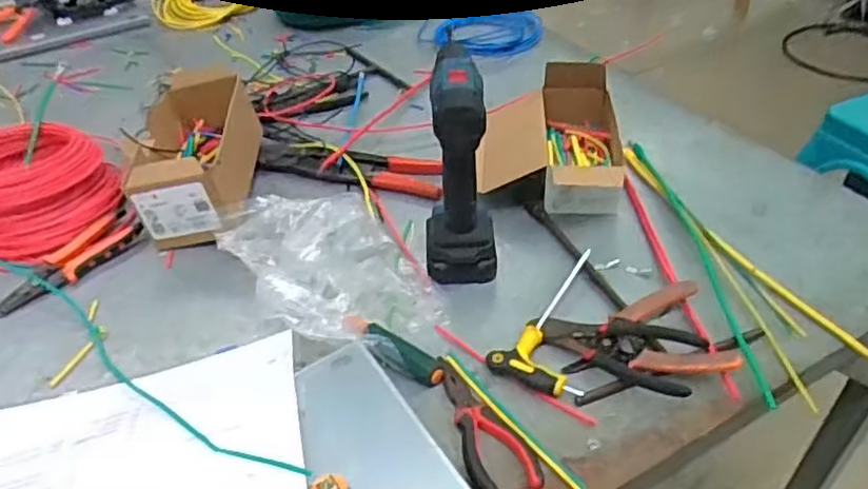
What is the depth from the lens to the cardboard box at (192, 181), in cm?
85.6
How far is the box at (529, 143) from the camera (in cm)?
86.7
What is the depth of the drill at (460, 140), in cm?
71.4
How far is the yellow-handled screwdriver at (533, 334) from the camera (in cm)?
67.8
